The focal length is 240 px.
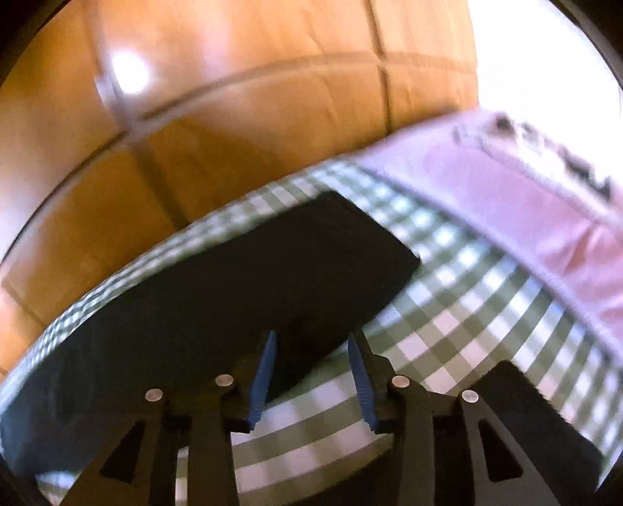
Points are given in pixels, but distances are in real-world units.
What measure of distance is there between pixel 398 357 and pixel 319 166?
0.271m

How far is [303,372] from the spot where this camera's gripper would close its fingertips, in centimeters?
2.3

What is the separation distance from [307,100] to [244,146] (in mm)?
105

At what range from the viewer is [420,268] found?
168 mm

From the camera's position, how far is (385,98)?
0.988 feet

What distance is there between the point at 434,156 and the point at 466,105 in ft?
1.325

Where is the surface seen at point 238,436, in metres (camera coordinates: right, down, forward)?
(-0.041, 0.096, 0.110)

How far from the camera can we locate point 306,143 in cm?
30.0

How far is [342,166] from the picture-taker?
29.9 centimetres

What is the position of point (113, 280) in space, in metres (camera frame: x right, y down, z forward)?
(-0.259, 0.014, 0.239)

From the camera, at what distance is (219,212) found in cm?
27.9

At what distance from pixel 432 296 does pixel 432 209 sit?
0.105 metres

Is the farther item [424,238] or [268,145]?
[268,145]

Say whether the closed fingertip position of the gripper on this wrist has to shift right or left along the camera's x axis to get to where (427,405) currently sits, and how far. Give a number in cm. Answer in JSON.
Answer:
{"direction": "right", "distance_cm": 3.7}

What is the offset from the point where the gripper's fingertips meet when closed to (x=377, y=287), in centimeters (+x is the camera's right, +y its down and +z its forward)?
(4.4, -2.4, 2.7)

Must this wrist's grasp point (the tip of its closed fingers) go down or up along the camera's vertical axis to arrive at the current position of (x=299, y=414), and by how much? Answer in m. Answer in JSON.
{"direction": "down", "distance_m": 0.044}

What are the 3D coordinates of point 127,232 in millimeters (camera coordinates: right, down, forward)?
(-242, -50, 250)

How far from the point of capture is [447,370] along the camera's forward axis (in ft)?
0.371

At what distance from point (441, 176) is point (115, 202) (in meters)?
0.363

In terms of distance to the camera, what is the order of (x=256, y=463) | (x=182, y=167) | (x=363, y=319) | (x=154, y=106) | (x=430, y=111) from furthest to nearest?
1. (x=430, y=111)
2. (x=182, y=167)
3. (x=154, y=106)
4. (x=363, y=319)
5. (x=256, y=463)

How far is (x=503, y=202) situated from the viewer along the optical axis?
0.135 metres

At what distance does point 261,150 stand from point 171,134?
4.73 inches

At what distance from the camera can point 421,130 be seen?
220 millimetres

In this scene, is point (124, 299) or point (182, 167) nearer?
point (124, 299)

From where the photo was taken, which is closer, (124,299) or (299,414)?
(299,414)

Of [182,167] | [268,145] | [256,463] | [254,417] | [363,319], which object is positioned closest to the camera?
[254,417]

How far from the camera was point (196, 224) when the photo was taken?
0.274 metres
